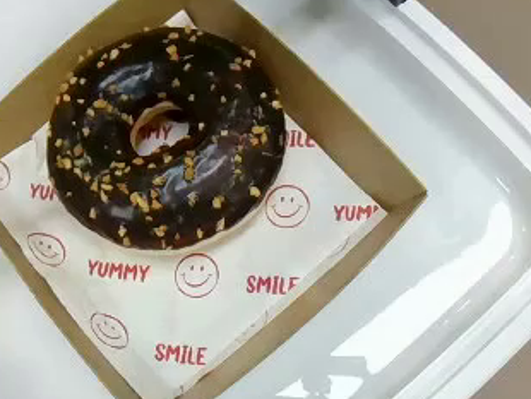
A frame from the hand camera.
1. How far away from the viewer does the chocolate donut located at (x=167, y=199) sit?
Around 213 mm.
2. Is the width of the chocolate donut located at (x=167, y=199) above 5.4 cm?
yep
